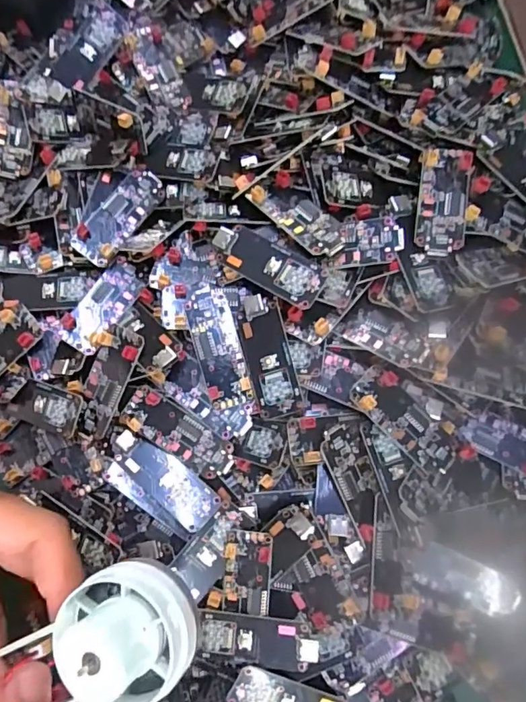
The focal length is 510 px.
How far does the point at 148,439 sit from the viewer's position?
0.701ft

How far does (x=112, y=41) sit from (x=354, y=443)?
0.229m

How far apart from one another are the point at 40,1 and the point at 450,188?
0.245m

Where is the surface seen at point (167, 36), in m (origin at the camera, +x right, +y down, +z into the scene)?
(-0.050, -0.161, 0.271)

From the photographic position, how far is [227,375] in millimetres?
216

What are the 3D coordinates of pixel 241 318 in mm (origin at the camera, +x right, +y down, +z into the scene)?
(-10, -13, 221)

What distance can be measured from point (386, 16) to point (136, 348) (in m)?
0.198

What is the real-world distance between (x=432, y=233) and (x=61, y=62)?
0.660 feet

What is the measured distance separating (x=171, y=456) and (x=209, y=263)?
0.285 ft

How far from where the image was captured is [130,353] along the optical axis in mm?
208

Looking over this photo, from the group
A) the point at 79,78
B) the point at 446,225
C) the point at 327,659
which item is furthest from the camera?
the point at 79,78

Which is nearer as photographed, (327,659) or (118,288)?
(327,659)

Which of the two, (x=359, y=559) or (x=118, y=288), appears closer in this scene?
(x=359, y=559)

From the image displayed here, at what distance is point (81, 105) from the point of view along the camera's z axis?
9.86 inches

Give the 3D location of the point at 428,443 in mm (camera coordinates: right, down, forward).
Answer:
(67, 38, 209)

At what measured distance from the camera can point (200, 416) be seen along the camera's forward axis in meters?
0.213

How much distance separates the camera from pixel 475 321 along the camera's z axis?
0.716 feet

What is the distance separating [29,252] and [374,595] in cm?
21.1

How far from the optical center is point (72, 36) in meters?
0.260

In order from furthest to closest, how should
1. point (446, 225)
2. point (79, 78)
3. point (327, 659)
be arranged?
point (79, 78) → point (446, 225) → point (327, 659)

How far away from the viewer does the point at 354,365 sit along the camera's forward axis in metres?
0.219

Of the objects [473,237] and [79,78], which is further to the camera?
[79,78]

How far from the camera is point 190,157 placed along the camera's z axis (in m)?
0.242
